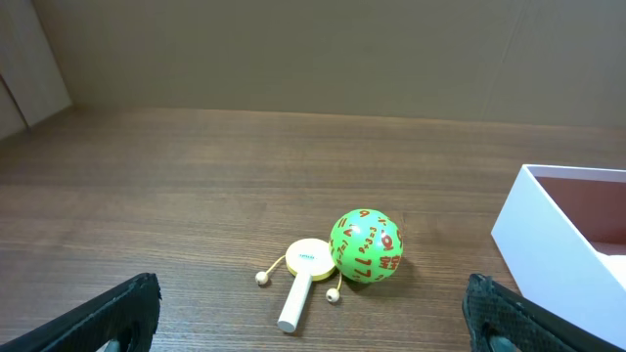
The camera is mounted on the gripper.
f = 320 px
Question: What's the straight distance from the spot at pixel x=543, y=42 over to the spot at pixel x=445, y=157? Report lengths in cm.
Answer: Best guess: 26.3 cm.

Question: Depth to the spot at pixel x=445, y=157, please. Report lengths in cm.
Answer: Estimated at 49.0 cm.

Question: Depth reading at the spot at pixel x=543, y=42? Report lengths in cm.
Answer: It's 52.0 cm away.

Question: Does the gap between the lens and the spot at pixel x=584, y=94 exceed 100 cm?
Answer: No.

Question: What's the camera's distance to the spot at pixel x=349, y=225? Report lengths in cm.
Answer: It's about 27.3 cm away.

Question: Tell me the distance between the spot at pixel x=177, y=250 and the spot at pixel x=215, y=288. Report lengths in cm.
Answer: Around 6.9 cm, point to point.

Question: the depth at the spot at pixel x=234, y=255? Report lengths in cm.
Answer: 32.4 cm from the camera.

